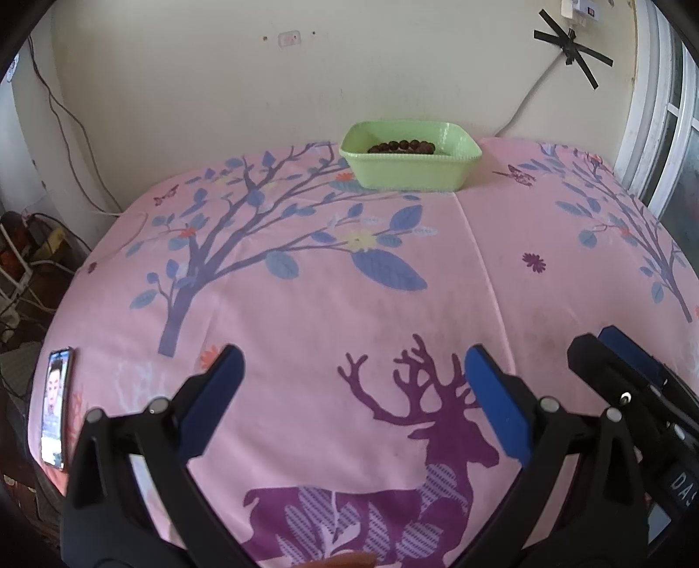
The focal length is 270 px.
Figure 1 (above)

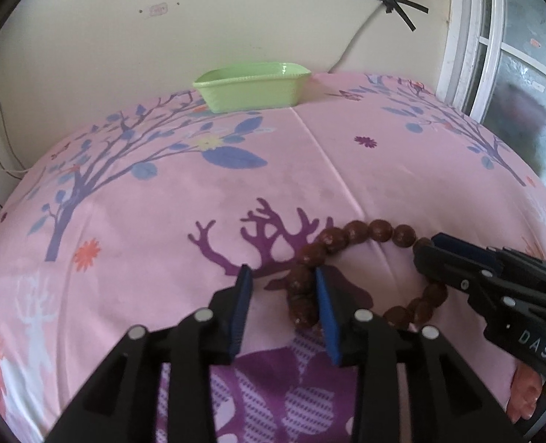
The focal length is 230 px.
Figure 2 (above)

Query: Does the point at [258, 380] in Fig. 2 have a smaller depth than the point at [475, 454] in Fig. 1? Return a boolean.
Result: true
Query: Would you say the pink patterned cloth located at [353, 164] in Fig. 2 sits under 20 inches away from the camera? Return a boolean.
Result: true
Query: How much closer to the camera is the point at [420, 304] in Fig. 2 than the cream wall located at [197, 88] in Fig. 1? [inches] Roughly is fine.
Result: 9
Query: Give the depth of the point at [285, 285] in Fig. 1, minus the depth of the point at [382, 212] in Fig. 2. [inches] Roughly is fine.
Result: 3
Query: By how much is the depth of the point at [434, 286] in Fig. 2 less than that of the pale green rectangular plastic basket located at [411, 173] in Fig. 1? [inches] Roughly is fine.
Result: 7
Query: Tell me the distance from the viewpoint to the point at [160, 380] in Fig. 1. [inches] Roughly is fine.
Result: 7
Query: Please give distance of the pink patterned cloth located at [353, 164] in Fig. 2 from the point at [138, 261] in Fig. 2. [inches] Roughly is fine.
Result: 8
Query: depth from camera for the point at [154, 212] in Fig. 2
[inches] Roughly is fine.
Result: 7
